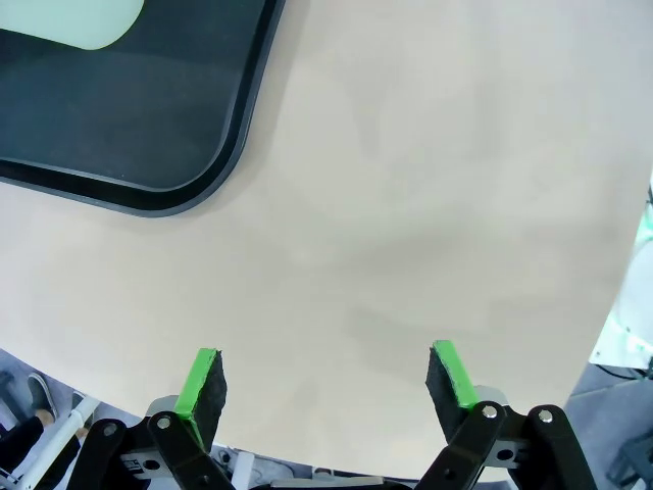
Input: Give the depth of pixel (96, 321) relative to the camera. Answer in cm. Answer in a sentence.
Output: I'd say 23.0 cm.
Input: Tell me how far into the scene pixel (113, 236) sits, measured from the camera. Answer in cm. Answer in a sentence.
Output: It's about 21.6 cm away.
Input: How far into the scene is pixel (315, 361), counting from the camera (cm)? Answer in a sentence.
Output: It's roughly 23.5 cm from the lens.
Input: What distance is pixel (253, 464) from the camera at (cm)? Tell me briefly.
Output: About 113.3 cm from the camera.
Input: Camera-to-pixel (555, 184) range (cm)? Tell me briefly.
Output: Maybe 21.0 cm.
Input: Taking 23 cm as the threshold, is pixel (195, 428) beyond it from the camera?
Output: No.
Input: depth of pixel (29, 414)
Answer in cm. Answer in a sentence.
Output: The depth is 128.0 cm.
